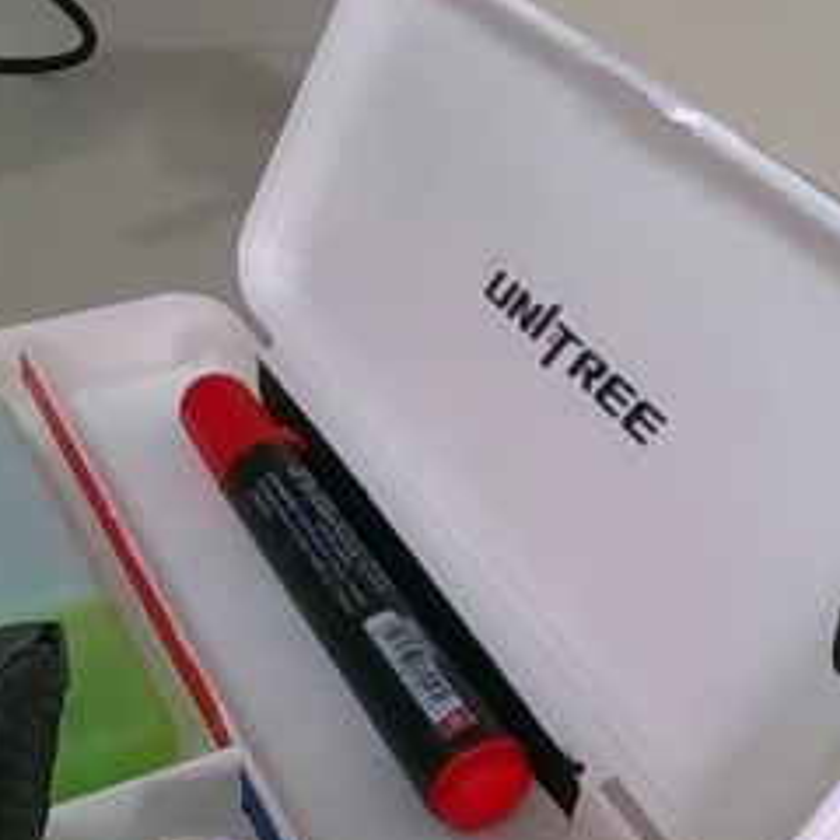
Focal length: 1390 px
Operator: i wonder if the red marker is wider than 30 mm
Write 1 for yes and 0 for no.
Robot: 0
